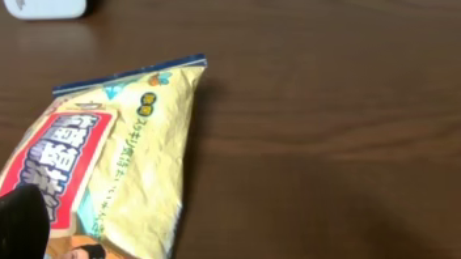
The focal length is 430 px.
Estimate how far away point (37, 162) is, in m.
0.236
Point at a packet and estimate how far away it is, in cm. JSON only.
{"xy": [98, 153], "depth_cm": 24.6}
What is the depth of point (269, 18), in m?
0.478
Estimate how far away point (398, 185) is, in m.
0.287
